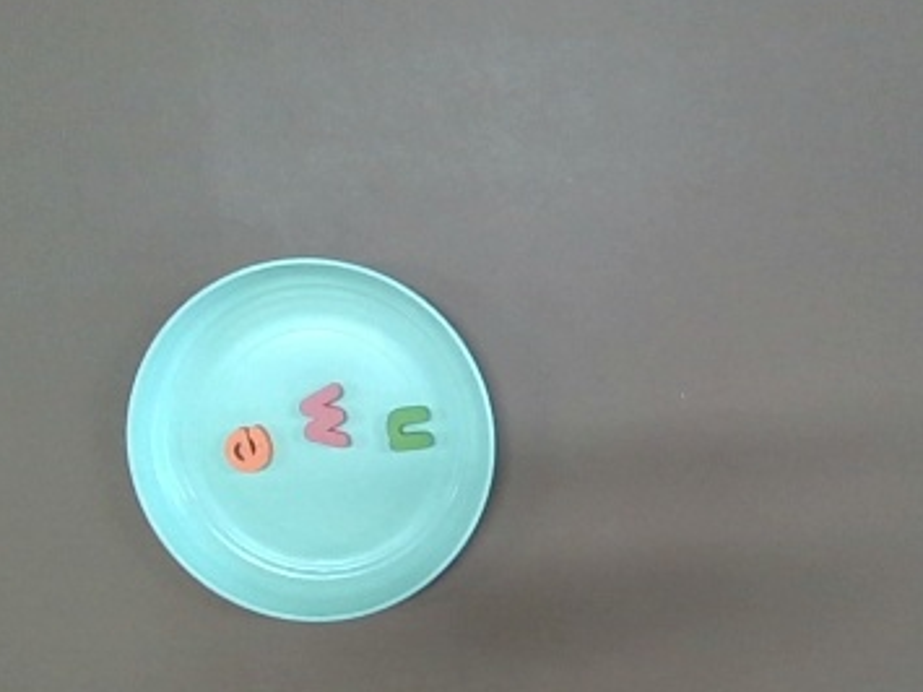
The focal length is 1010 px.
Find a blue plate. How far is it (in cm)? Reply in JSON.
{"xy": [310, 409], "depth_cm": 55.7}
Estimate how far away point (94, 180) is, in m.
0.54
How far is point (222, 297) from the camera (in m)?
0.54
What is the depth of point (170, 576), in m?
0.58
